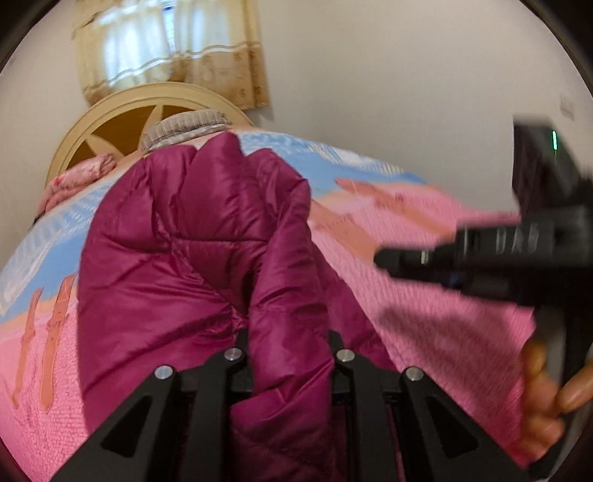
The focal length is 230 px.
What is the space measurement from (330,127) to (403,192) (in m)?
1.593

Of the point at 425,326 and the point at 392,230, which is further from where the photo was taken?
the point at 392,230

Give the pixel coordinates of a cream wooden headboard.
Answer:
[110,122]

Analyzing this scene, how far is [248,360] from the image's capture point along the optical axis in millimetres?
76

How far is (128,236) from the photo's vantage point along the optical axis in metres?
0.148

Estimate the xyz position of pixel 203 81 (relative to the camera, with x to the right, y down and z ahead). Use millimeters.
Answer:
(-659, -1170, 1242)

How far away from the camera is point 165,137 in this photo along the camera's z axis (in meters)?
1.109

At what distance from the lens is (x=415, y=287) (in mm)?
184

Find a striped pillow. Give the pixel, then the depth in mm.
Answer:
(184, 127), 1147 mm

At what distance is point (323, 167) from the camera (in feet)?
1.558

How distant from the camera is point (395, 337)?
14.8cm

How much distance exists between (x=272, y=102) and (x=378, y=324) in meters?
1.848

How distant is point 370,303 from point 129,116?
5.794 ft

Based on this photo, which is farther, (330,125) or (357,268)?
(330,125)

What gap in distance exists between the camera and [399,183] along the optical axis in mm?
385

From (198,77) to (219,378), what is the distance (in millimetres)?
1820

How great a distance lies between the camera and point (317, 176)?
1.415ft

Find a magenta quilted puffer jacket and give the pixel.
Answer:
(192, 241)

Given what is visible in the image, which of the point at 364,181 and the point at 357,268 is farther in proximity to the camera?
the point at 364,181

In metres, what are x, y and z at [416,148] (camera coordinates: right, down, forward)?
(0.736, -0.573, 1.173)
